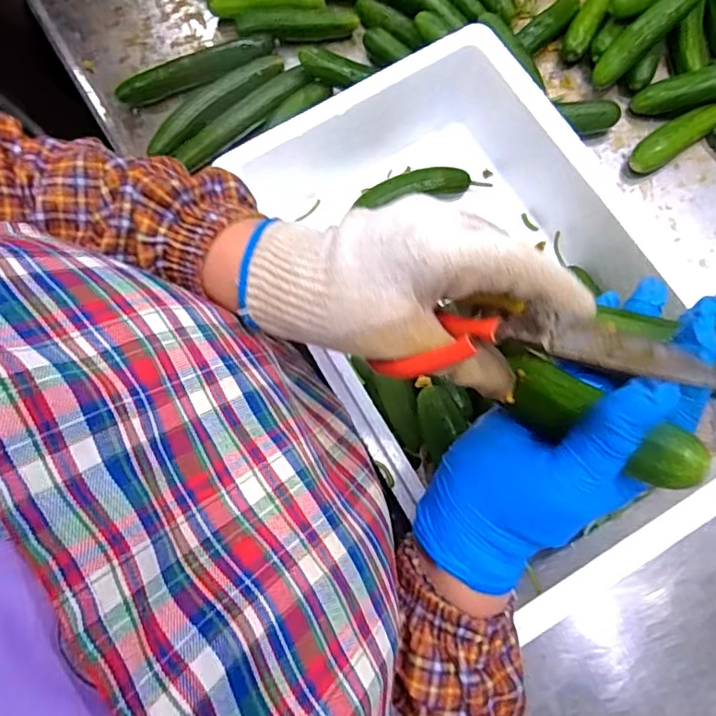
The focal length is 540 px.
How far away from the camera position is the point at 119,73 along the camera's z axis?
1.982 feet

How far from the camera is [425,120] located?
51.2cm

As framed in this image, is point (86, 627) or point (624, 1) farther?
point (624, 1)

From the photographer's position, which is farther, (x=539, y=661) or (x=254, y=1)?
(x=254, y=1)

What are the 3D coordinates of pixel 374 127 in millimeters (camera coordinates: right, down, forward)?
(15, -212, 479)

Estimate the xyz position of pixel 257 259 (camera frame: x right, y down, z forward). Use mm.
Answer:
(-50, -50, 266)

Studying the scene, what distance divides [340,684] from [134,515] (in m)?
0.098

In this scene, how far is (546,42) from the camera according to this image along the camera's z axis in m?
0.550

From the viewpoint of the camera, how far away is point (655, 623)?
456mm

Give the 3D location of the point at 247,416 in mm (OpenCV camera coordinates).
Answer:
(-50, 26, 249)

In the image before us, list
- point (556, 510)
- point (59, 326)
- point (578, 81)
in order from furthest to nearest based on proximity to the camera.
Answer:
point (578, 81) > point (556, 510) > point (59, 326)

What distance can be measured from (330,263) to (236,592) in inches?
5.49

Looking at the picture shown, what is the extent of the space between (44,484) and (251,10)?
1.923 feet

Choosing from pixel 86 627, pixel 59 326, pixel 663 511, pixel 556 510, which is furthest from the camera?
pixel 663 511

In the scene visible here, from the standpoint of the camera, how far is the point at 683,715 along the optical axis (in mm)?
441

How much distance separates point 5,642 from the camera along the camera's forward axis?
0.514 ft

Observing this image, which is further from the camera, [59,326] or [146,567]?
[59,326]

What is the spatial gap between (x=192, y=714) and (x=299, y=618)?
0.049 meters

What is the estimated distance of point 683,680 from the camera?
1.463ft

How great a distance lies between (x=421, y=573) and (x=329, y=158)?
36.1cm

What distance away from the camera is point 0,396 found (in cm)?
18.1

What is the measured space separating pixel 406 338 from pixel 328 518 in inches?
3.44

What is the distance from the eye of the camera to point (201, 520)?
0.215 metres
